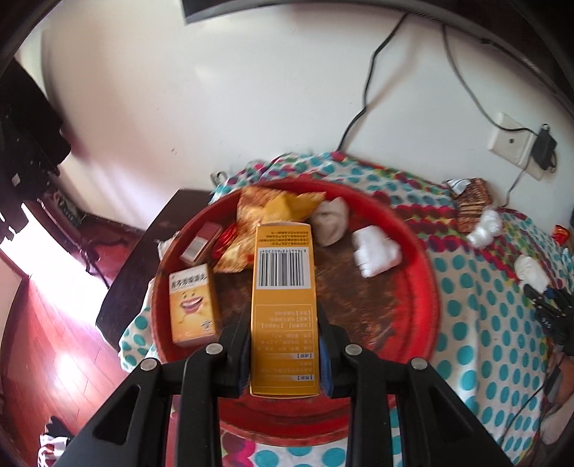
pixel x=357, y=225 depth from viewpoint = 30.0 cm
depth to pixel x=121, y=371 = 71.3 cm
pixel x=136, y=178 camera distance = 68.5 cm
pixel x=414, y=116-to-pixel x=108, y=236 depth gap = 90.2 cm
